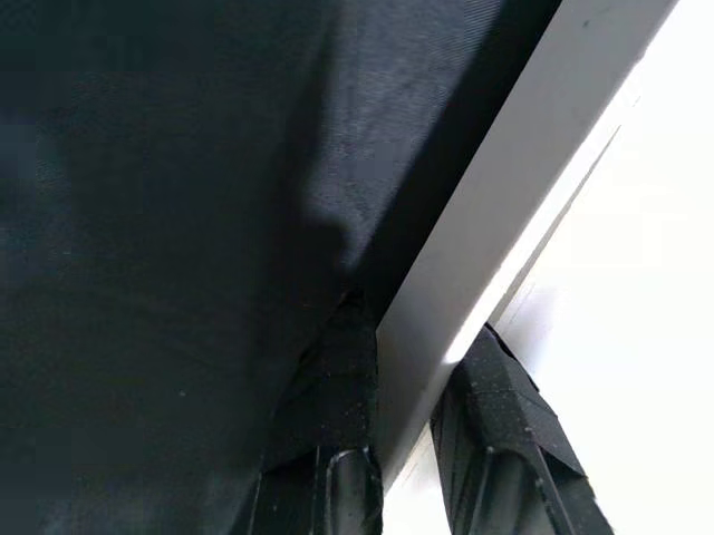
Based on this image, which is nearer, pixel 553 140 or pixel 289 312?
pixel 553 140

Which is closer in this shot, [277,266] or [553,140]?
[553,140]

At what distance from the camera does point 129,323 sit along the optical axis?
4.09 inches

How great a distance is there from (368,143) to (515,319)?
0.05 metres

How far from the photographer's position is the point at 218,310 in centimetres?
10.5

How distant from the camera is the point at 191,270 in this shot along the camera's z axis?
0.10 metres

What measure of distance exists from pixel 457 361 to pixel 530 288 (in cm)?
3.3

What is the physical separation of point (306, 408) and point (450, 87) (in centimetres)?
7.2

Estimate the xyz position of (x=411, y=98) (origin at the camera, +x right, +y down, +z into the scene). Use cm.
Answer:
(1.1, -3.5, 9.7)

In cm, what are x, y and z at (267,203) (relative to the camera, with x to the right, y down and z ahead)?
(-2.0, -1.3, 9.9)

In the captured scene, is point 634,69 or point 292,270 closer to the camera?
point 634,69

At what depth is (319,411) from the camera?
6.5 centimetres

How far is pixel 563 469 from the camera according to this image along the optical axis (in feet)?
0.20

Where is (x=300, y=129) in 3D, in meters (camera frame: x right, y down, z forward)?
(-0.012, -0.028, 0.095)

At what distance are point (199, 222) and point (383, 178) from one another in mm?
42

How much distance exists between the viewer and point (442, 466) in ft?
0.24

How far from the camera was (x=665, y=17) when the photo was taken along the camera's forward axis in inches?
2.56

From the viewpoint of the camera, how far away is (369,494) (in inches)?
2.41

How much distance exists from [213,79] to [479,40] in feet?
0.18

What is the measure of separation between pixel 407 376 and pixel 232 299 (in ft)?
0.15

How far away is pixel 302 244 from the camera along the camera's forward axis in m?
0.10
